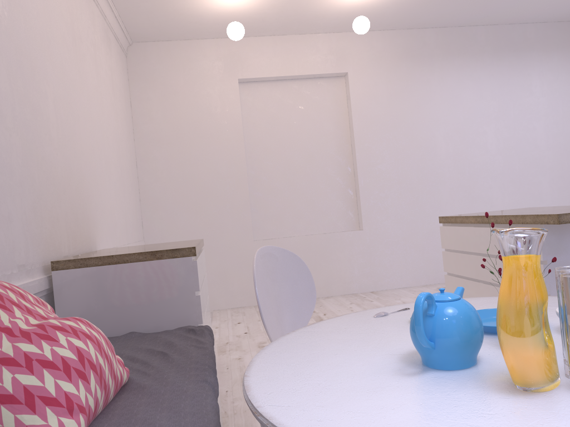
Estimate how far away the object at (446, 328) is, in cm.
97.2
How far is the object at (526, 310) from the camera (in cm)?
81.7
